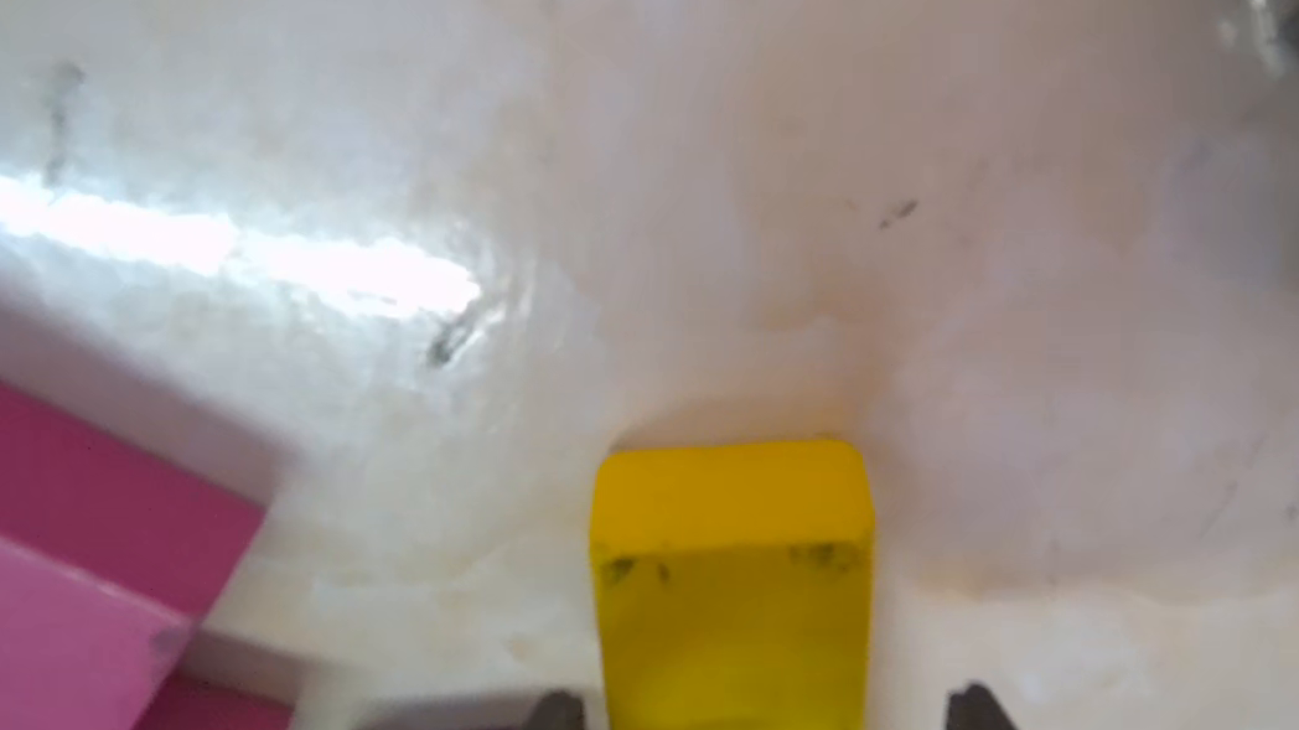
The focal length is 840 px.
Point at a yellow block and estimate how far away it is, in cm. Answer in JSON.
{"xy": [726, 532], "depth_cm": 8.3}
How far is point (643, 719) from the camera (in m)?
0.091
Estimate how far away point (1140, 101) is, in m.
0.081
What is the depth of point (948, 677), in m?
0.114
